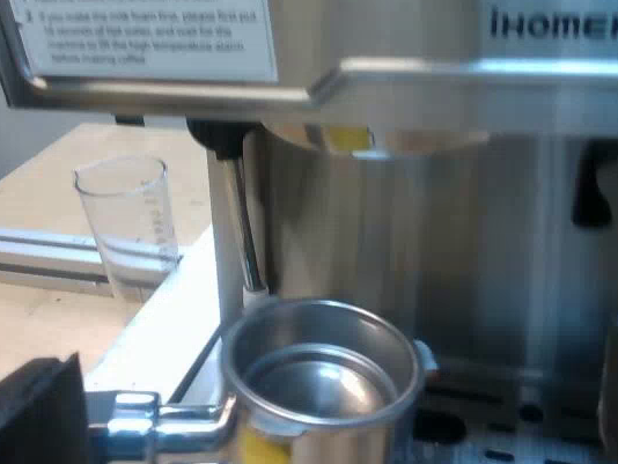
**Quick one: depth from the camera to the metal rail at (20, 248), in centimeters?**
That's 53.0 cm.

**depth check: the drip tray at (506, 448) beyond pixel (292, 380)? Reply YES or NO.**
YES

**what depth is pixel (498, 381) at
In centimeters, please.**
About 32.8 cm from the camera.

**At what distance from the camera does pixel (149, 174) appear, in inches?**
Its depth is about 17.4 in.

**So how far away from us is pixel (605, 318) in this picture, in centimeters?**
It's 30.4 cm away.

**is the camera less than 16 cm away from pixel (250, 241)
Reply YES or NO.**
NO

